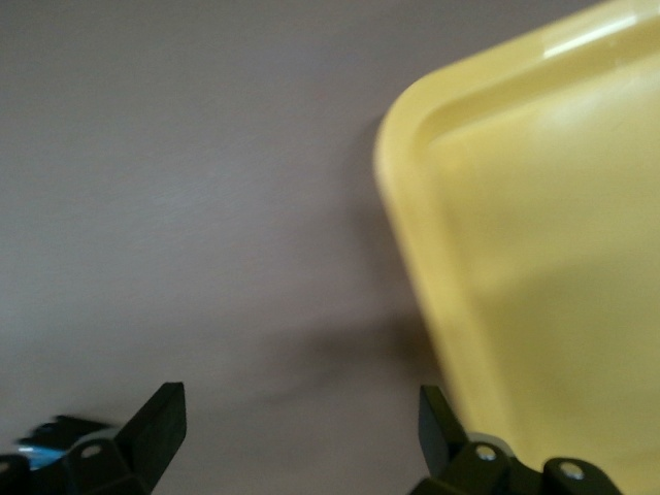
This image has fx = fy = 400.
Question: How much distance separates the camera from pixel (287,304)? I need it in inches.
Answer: 8.6 inches.

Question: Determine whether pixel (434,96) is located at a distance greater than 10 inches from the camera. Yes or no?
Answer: no

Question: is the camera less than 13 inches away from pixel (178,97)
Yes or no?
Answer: yes

